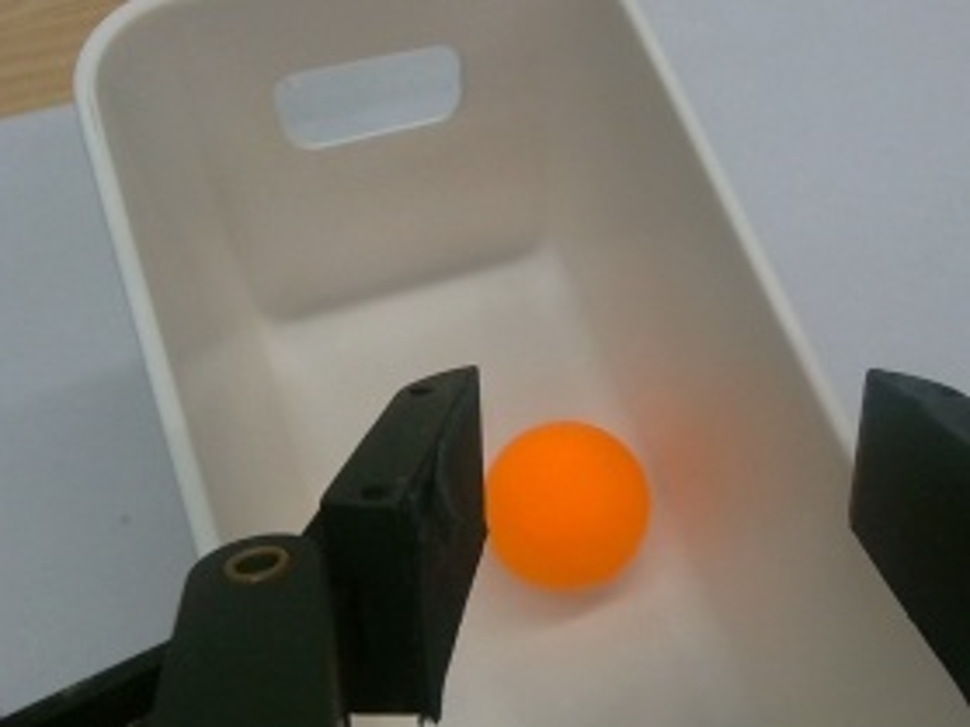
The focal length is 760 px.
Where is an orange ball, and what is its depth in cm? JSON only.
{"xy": [564, 506], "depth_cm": 18.0}
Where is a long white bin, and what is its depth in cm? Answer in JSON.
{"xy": [676, 245], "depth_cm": 15.0}
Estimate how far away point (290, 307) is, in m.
0.21
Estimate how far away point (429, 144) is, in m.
0.18
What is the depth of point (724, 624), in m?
0.19
